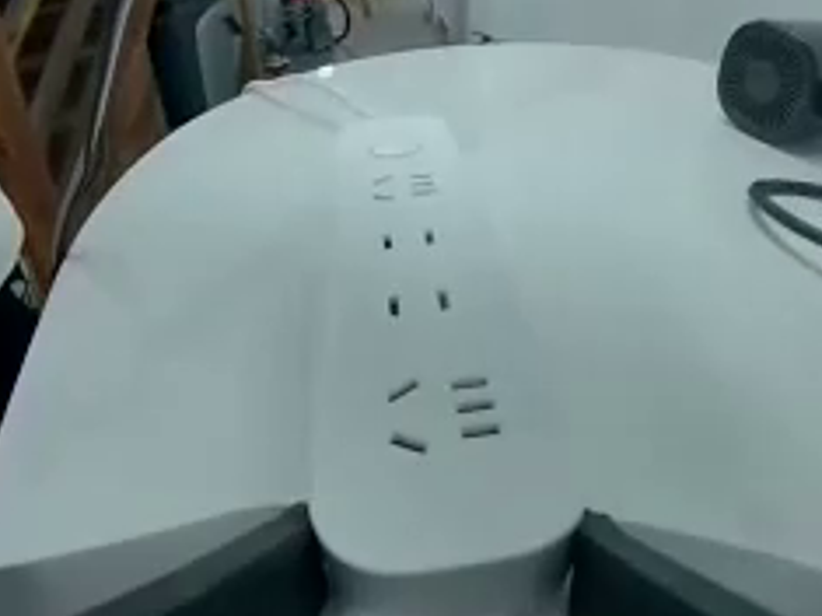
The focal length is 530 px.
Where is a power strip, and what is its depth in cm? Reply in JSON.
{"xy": [445, 509], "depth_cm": 8.8}
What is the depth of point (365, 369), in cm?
10.8
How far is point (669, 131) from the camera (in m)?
0.306
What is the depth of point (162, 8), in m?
1.848
